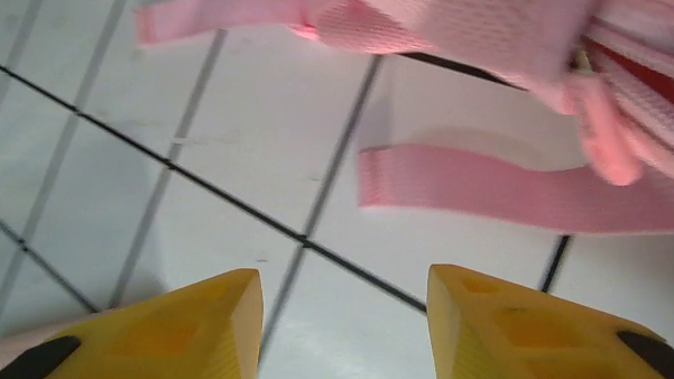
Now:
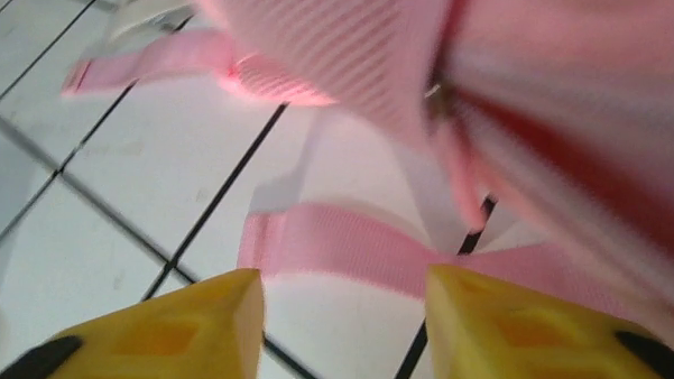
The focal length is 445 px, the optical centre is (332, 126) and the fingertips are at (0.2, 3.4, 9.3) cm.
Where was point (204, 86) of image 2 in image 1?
[283, 47]
